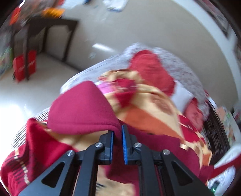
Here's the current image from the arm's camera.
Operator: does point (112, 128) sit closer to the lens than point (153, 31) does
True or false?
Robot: true
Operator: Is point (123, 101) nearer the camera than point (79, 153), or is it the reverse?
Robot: point (79, 153)
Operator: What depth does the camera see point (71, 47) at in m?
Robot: 1.202 metres
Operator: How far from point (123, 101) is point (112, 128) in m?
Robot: 0.172 metres
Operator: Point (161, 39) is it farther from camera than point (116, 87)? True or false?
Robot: true
